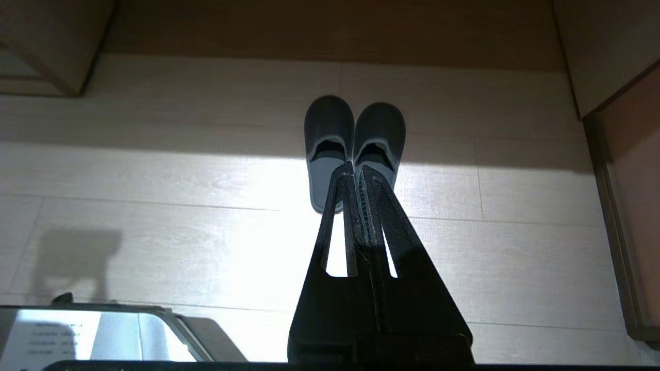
Seen from the camera, the spot at [323, 51] lies at a depth of 834mm.
Relative to the camera, the spot at [423, 212] sits at a depth of 688mm.
Of the spot at [163, 231] and the spot at [147, 341], the one in front from the camera's view is the spot at [147, 341].
The spot at [48, 134] has a depth from the camera of 758mm.
The spot at [22, 53] has a depth from the camera of 658mm.
